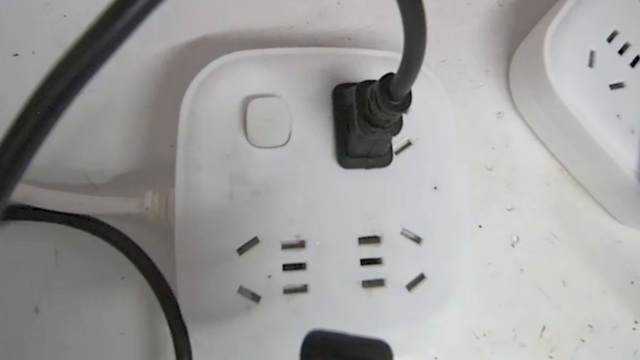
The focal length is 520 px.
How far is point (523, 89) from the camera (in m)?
0.213
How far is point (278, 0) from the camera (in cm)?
21.7
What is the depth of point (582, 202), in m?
0.217
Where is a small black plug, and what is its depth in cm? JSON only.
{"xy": [364, 113], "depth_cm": 15.9}
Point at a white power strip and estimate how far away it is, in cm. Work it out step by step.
Pixel: (308, 242)
Edge pixels: (174, 211), (470, 202)
Apparent span = sqrt((470 - 174)^2 + (211 - 202)^2) = 296 px
Physical span: about 9.9 cm
Distance = focal length * physical span / apparent span = 520 * 9.9 / 296 = 17.4 cm
